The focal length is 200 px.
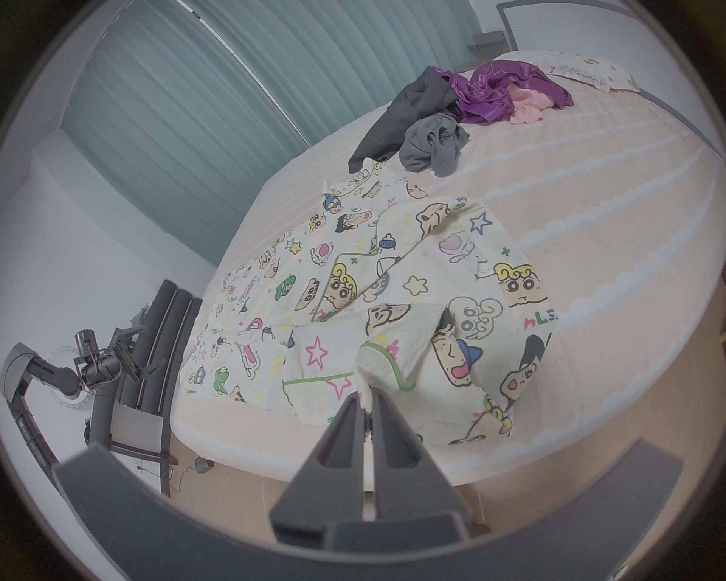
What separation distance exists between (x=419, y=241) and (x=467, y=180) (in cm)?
12.7

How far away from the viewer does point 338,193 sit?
367 millimetres

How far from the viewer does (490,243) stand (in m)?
0.156

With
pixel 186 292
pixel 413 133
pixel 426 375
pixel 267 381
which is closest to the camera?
pixel 426 375

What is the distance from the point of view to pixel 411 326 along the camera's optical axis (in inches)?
4.67

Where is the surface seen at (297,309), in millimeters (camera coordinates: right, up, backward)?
(-86, -24, -249)

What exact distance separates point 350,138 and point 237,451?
96.2 cm

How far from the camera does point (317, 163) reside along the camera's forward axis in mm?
672

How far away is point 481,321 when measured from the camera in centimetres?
13.2

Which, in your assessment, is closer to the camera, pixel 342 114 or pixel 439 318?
pixel 439 318

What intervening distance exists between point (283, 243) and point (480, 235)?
35.3cm

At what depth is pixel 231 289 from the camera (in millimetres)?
402

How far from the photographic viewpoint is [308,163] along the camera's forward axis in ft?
2.486

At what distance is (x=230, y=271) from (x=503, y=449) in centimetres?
69.7

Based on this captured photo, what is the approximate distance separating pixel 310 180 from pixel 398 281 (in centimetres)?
55.8

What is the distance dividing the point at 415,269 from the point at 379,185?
0.183 metres

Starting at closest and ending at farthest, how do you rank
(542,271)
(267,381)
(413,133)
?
(542,271) → (267,381) → (413,133)

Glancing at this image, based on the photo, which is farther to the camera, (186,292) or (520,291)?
(186,292)

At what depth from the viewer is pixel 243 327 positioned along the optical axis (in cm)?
30.4

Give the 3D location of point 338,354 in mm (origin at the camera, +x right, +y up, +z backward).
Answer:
(-18, -48, -145)

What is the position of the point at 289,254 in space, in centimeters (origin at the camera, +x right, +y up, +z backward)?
(-13.5, 6.8, -34.4)

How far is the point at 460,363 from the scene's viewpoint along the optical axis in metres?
0.101

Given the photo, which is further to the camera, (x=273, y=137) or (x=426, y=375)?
(x=273, y=137)
